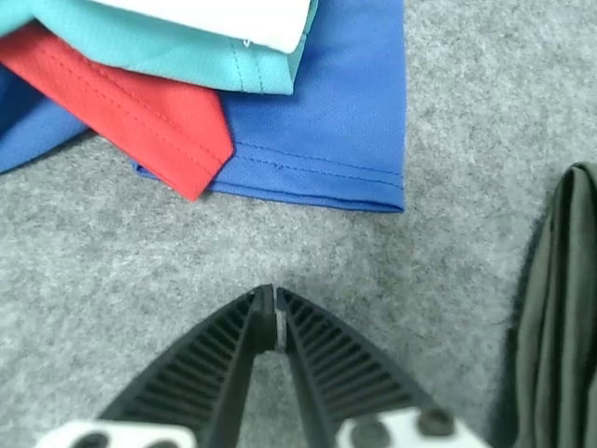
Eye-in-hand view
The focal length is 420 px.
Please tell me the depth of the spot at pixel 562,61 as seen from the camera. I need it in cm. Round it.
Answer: Around 21 cm.
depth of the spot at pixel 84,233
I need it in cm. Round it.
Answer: Around 15 cm.
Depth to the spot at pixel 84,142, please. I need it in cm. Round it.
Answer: Around 15 cm.
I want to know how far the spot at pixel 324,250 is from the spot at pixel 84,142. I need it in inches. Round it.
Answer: Around 4 in.
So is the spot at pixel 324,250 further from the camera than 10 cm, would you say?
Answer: Yes.
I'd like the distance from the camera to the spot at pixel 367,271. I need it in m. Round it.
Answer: Around 0.17 m.
